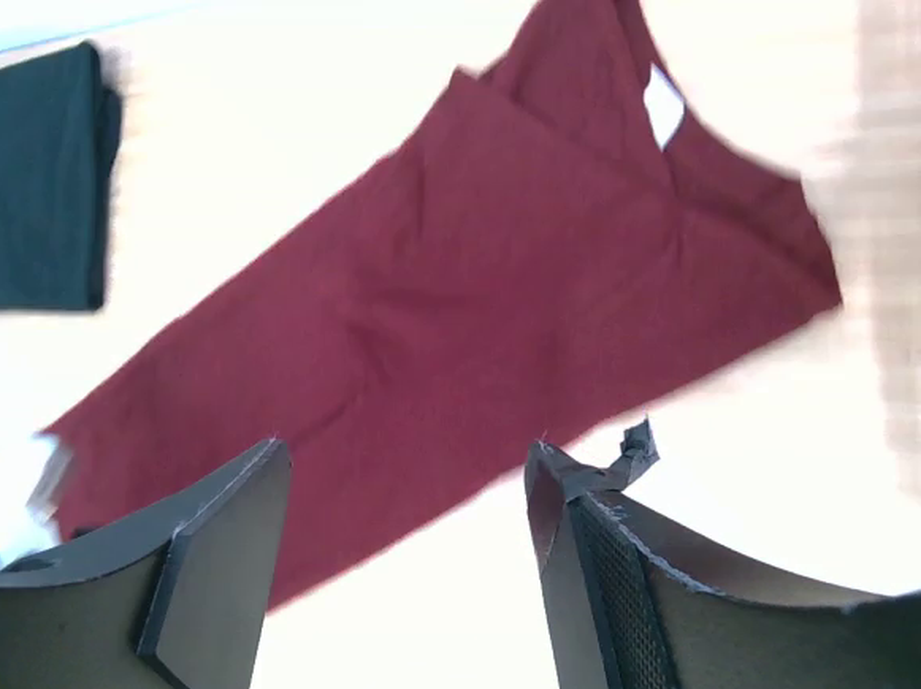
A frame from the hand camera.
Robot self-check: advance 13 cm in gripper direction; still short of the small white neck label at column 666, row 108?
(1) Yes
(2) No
1
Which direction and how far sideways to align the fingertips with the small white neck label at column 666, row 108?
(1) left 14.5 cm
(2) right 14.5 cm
2
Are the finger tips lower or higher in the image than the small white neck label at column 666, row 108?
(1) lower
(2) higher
1
